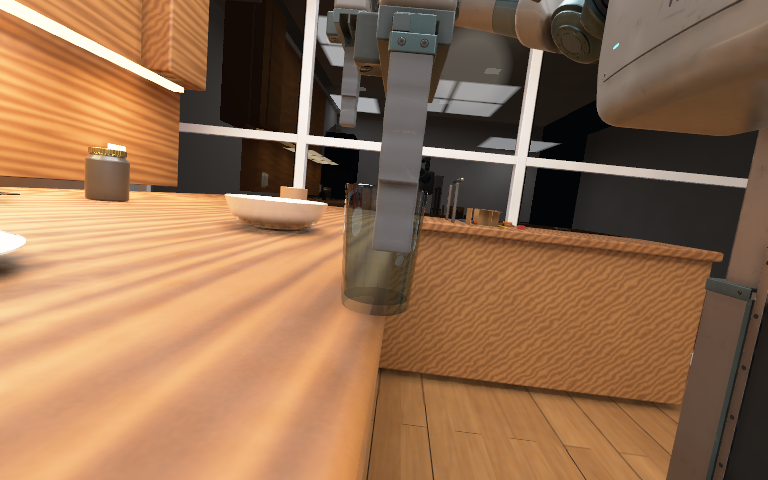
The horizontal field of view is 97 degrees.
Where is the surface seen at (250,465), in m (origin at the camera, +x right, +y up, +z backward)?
(-0.044, -0.074, -0.113)

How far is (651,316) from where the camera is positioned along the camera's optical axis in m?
1.828

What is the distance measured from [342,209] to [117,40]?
130.8 cm

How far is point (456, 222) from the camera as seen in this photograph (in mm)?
1968

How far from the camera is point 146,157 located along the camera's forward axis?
1.825m

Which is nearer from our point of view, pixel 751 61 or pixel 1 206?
pixel 751 61

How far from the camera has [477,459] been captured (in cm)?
137.2

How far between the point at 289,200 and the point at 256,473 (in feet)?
2.645

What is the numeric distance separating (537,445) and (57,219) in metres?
1.785

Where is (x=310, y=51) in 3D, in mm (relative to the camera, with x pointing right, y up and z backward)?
(-506, 1298, -2360)

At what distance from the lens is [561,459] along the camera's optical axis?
1.422 metres

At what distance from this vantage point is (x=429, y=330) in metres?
1.899

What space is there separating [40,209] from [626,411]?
2495 millimetres

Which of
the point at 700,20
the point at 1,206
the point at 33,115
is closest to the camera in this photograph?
the point at 700,20

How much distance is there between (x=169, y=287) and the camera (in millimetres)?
285

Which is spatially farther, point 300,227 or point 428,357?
point 428,357

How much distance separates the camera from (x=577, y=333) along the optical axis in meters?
1.858

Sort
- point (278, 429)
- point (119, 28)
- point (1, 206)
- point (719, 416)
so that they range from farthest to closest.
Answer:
point (119, 28) > point (1, 206) > point (719, 416) > point (278, 429)

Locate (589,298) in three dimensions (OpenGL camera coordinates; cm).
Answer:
(109.9, -31.3, -183.4)

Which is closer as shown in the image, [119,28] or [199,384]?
[199,384]

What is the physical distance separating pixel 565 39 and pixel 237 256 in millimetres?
585

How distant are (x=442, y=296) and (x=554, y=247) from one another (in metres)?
0.644

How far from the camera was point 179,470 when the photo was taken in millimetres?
108
